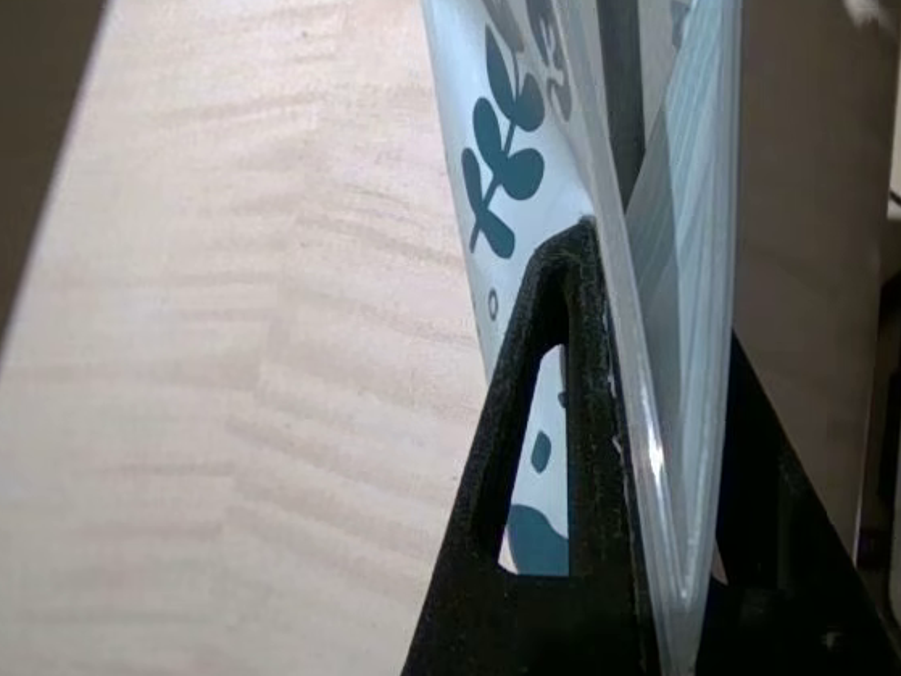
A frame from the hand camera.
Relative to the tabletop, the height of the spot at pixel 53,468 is 0 millimeters.
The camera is 213 millimeters above the tabletop.
